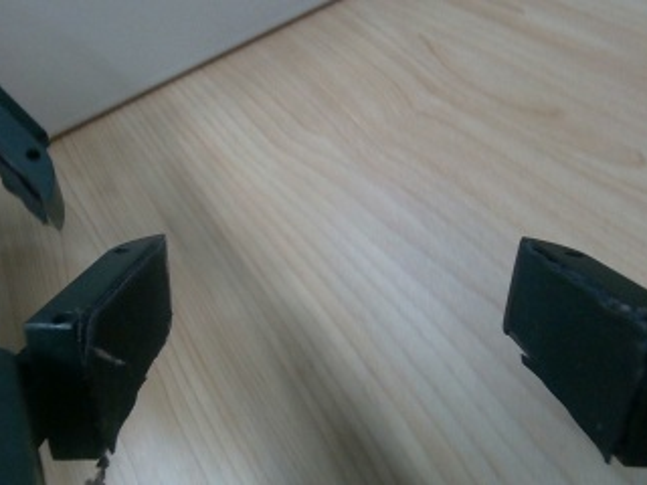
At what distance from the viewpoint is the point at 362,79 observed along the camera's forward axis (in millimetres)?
250

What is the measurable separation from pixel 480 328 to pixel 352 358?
0.153 feet

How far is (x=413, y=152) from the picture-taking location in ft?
0.701

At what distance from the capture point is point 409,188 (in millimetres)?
201

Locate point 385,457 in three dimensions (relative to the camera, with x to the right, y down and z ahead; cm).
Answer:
(1.9, 6.7, 13.9)

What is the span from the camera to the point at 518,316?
95 mm

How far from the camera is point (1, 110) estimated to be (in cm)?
10.0

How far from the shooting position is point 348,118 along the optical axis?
0.764ft

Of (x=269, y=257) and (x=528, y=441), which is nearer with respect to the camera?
(x=528, y=441)

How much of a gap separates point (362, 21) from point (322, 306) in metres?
0.205

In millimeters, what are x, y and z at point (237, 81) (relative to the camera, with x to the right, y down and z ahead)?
(-52, -98, 263)

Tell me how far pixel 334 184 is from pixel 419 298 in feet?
0.225

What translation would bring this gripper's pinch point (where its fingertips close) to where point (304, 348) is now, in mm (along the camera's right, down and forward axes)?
(-9, 33, 49)

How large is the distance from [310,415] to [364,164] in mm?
118

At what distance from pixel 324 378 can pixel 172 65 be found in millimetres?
212

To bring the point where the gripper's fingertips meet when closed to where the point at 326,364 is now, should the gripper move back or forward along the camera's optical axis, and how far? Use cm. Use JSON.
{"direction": "forward", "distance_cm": 4.5}

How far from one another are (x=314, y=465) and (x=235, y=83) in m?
0.213

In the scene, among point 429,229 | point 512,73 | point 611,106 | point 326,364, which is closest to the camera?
point 326,364

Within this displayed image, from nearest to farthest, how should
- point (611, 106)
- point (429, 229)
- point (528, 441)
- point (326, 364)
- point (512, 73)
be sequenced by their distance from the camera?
point (528, 441) < point (326, 364) < point (429, 229) < point (611, 106) < point (512, 73)

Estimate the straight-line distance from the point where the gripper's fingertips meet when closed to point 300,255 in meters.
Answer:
0.075

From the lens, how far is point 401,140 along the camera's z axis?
0.219 m

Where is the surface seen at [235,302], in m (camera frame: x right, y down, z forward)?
(-0.036, 0.024, 0.176)

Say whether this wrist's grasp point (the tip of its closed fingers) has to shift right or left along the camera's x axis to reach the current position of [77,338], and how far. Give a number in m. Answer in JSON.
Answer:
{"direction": "left", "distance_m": 0.031}

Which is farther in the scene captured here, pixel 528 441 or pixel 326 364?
pixel 326 364

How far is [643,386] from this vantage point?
6.7 centimetres

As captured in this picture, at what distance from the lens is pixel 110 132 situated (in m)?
0.248

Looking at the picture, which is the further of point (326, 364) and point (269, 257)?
point (269, 257)
